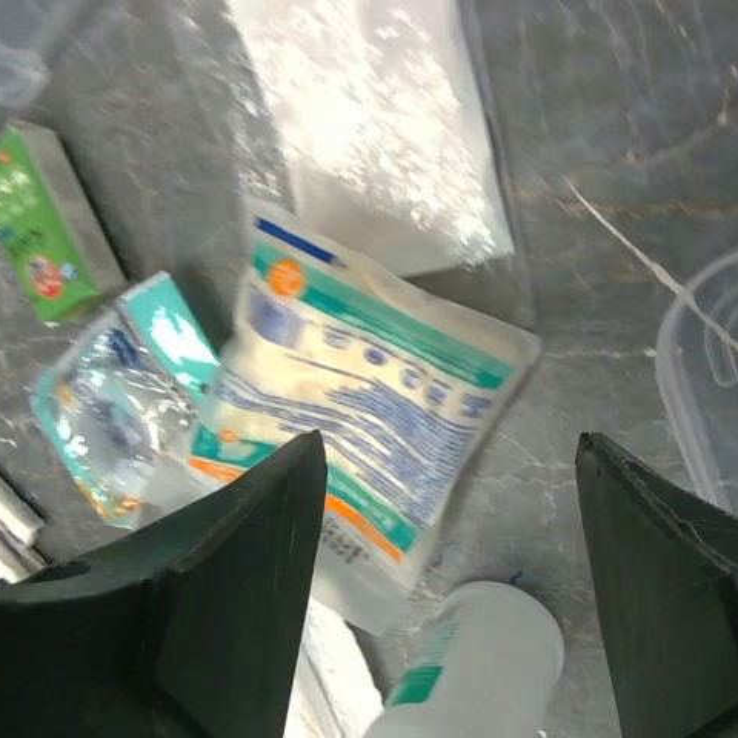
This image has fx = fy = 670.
If the green carton seen at [22, 183] stays put, which way does the white bottle go to reach it, right or left?
=> Left.
To reach the green carton seen at [22, 183], which vertical direction in the picture must the white bottle travel?
=> Up.
So the gripper opens to 0.02 m. Is the green carton seen at [22, 183] too wide for it? Write 1 for yes and 0 for no.
=> 1
